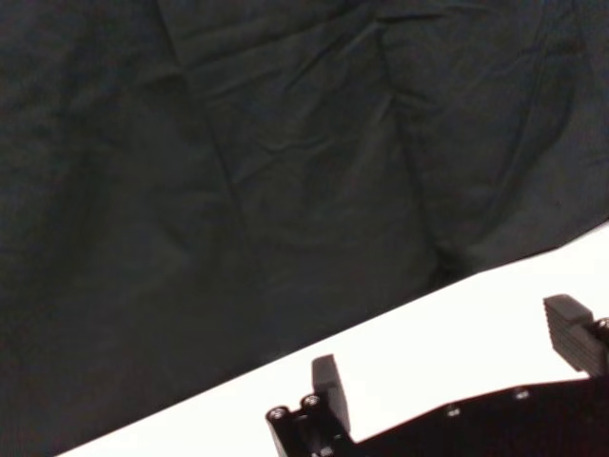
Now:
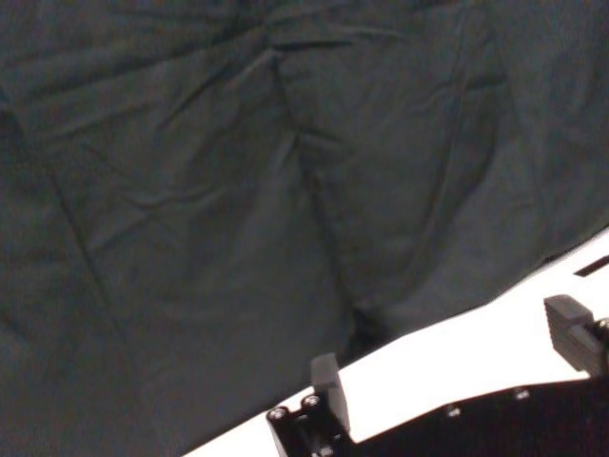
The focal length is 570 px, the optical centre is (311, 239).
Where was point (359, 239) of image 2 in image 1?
[443, 186]
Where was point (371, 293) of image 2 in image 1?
[452, 234]
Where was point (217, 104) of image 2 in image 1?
[331, 69]
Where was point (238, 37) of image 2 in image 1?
[350, 13]
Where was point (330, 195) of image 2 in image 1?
[420, 148]
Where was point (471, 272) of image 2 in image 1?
[543, 219]
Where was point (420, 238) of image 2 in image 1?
[498, 187]
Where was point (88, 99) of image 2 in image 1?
[236, 65]
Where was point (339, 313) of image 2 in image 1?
[423, 250]
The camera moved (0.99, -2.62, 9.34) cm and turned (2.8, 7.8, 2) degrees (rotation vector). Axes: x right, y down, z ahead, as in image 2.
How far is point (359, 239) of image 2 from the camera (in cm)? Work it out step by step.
In image 1: (443, 186)
Lens distortion: small
Without the rotation = (443, 186) rotated by (-2.8, -7.8, -2) degrees = (362, 212)
Parallax in y = 212 - 239 = -27 px
Pixels from centre = 212 - 239 = -27 px
Depth = (focal length × move down - pixels from centre × move ahead) / parallax = (570 × (-2.62) - (-27) × 9.34) / (-27) = (-1493.4 - (-252.18)) / (-27) = -1241.22 / (-27) = 46.0 cm
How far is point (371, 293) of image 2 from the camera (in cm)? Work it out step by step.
In image 1: (452, 234)
Lens distortion: small
Without the rotation = (452, 234) rotated by (-2.8, -7.8, -2) degrees = (372, 258)
Parallax in y = 258 - 293 = -35 px
Pixels from centre = 258 - 239 = 19 px
Depth = (focal length × move down - pixels from centre × move ahead) / parallax = (570 × (-2.62) - 19 × 9.34) / (-35) = (-1493.4 - 177.46) / (-35) = -1670.86 / (-35) = 47.7 cm
